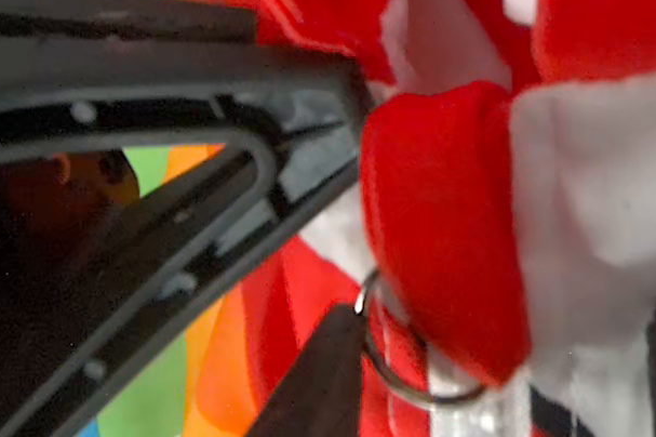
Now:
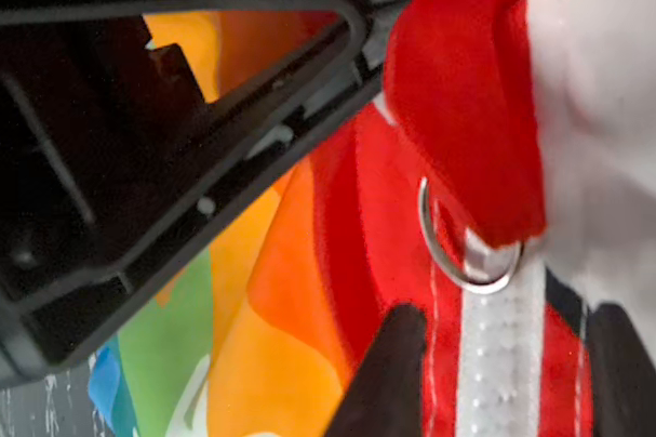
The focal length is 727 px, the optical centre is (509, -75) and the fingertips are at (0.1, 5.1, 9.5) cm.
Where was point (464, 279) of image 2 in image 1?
[430, 401]
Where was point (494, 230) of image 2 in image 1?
[466, 355]
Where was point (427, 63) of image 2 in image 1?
[395, 171]
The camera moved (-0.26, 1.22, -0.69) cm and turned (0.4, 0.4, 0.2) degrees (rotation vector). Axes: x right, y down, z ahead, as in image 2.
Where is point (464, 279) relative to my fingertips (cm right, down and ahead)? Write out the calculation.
Match in image 1: (430, 401)
Lens distortion: small
Corrected for the turn = (430, 401) rotated by (-0.4, -0.4, -0.2) degrees = (426, 409)
Parallax in y = 409 - 279 = 130 px
Pixels from centre = 409 - (-75) = 484 px
Depth = (focal length * move down - pixels from centre * move ahead) / parallax = (727 * 1.22 - 484 * (-0.69)) / 130 = (886.94 - (-333.96)) / 130 = 1220.9 / 130 = 9.4 cm
Right of the camera: about -0.6 cm
Down from the camera: about 4.3 cm
Offset = (right, down, depth) - fingertips = (-0.6, 4.3, 9.4) - (0.1, 5.1, 9.5) = (-0.7, -0.8, -0.1) cm
Would closing now pinch that exact spot? yes
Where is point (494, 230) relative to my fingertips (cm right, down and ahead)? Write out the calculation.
Match in image 1: (466, 355)
Lens distortion: small
Corrected for the turn = (466, 355) rotated by (-0.4, -0.4, -0.2) degrees = (462, 362)
Parallax in y = 362 - 230 = 132 px
Pixels from centre = 362 - (-75) = 437 px
Depth = (focal length * move down - pixels from centre * move ahead) / parallax = (727 * 1.22 - 437 * (-0.69)) / 132 = (886.94 - (-301.53)) / 132 = 1188.47 / 132 = 9.0 cm
Right of the camera: about -0.2 cm
Down from the camera: about 3.5 cm
Offset = (right, down, depth) - fingertips = (-0.2, 3.5, 9.0) - (0.1, 5.1, 9.5) = (-0.3, -1.6, -0.5) cm
Would closing now pinch that exact spot? maybe
